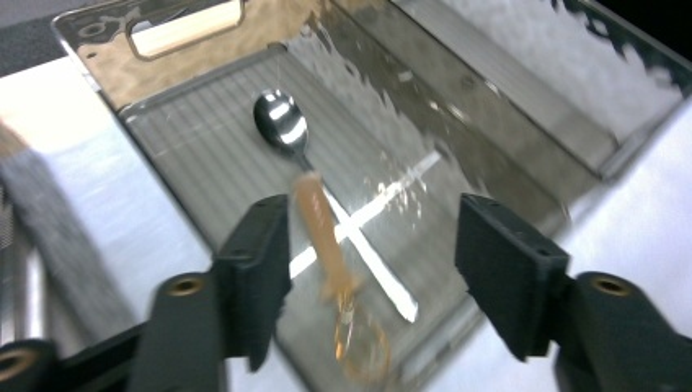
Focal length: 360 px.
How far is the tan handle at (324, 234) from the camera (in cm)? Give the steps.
Real size ≈ 8.8 cm
Edges: (307, 173), (342, 294)
Size in the image = sqrt((342 - 307)^2 + (294 - 173)^2) = 126 px
Depth = focal length * real size / size in the image = 360 * 8.8 / 126 = 25.1 cm
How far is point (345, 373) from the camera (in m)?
0.200
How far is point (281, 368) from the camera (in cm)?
19.8
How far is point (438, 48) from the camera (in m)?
0.234
